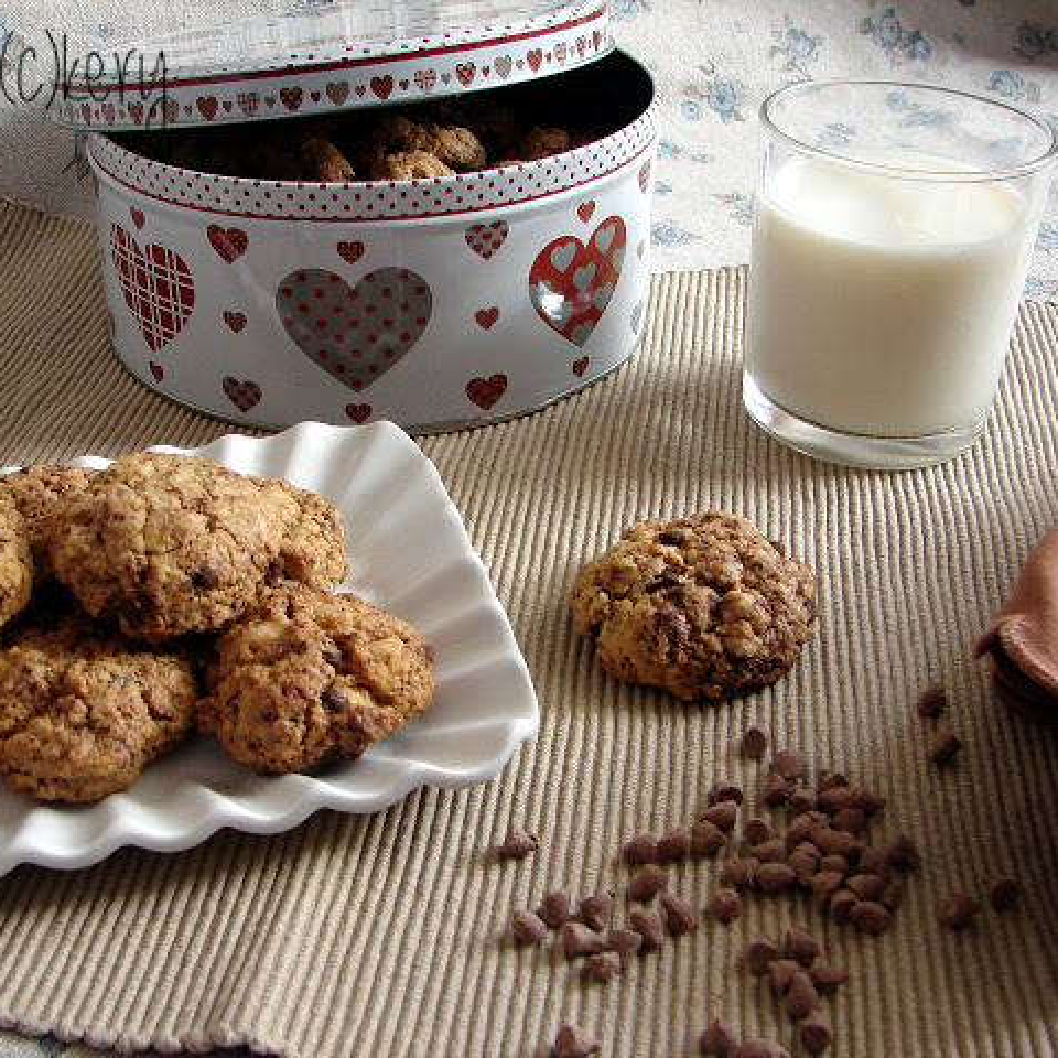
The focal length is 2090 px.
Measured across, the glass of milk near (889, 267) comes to 7 centimetres.
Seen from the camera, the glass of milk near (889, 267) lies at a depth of 52 centimetres.
